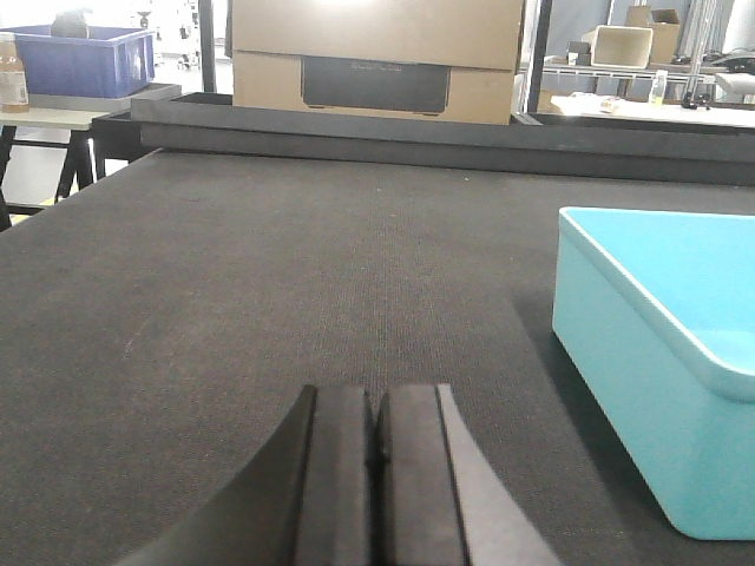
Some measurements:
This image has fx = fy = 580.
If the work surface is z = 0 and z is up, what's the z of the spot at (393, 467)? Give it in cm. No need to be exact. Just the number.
17
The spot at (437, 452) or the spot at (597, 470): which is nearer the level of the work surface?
spot at (597, 470)
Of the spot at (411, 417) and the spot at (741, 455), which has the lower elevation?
spot at (741, 455)
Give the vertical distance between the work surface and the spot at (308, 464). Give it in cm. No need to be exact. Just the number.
17
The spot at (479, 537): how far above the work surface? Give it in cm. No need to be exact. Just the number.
17
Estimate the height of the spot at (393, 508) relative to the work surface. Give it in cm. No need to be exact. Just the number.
17
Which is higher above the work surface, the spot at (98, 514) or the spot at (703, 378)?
spot at (703, 378)
